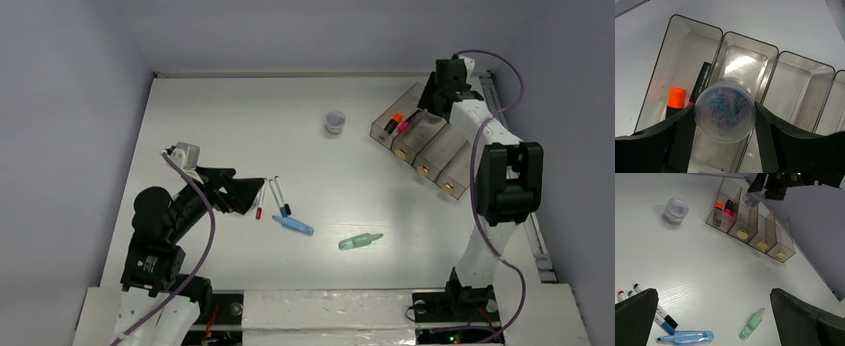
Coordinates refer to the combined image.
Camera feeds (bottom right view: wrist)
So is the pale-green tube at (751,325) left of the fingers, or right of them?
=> Right
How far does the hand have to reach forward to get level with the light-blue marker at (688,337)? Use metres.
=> 0.057 metres
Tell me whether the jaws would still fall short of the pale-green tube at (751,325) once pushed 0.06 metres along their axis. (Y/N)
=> Y
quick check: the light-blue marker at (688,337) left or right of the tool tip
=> Left
